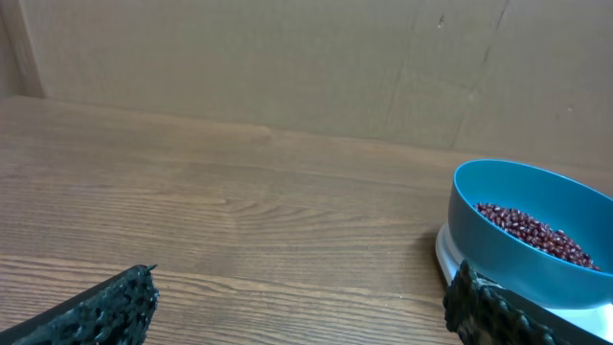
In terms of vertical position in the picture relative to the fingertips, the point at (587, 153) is further up.
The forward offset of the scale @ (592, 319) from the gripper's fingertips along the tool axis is 12.2 cm.
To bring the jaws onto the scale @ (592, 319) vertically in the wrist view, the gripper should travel 16.8 cm down.
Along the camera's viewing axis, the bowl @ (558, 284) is 23.0 cm out.
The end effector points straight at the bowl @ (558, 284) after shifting 18.9 cm right and 10.3 cm down.
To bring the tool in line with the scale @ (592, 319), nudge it right.
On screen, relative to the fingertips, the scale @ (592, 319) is lower.
